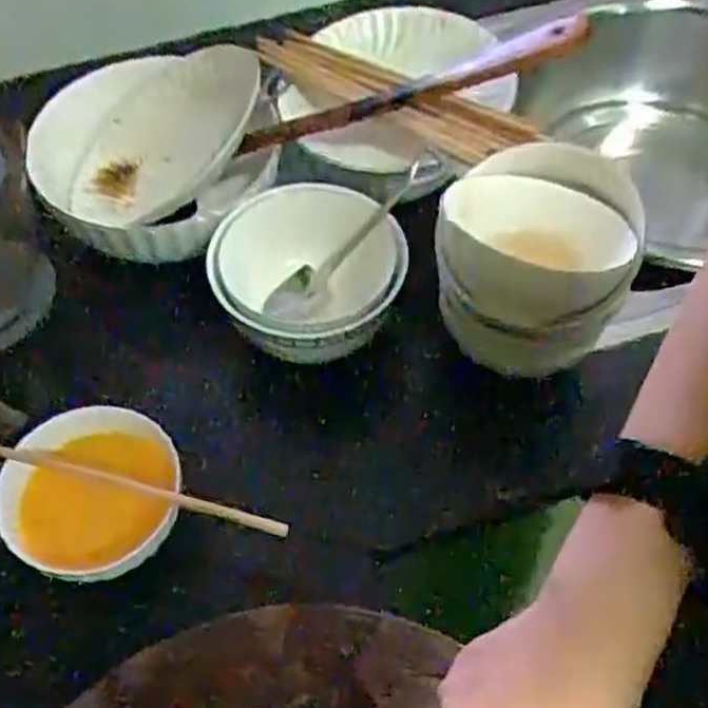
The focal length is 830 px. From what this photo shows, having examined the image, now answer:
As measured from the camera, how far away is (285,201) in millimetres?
610

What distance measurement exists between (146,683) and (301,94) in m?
0.464

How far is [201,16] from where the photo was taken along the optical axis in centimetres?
93.5

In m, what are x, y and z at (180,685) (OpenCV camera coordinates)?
(-0.097, 0.186, 0.459)

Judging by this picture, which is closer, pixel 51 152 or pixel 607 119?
pixel 51 152

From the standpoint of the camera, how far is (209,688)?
45.7cm

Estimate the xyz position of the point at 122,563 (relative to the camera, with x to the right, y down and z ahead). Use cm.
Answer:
(-13.9, 12.6, 49.3)

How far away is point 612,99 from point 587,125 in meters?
0.035

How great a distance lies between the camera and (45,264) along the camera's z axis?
0.615 metres

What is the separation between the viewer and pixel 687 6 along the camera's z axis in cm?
86.3

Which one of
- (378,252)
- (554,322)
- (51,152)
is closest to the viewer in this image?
(554,322)

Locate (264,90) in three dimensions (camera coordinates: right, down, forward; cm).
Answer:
(-7.2, -21.1, 67.1)

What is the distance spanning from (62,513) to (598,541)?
32.7cm

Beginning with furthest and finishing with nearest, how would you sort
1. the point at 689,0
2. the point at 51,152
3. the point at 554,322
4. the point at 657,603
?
1. the point at 689,0
2. the point at 51,152
3. the point at 554,322
4. the point at 657,603

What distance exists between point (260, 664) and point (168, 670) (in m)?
0.052

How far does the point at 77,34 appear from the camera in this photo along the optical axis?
1024 mm

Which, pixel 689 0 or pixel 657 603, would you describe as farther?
pixel 689 0

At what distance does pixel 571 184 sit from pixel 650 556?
0.295 m

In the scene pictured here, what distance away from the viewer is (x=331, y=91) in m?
0.692

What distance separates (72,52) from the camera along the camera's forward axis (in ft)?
3.491

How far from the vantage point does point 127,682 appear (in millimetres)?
458

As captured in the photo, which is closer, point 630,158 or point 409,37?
point 409,37

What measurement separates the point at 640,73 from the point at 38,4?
0.685 meters
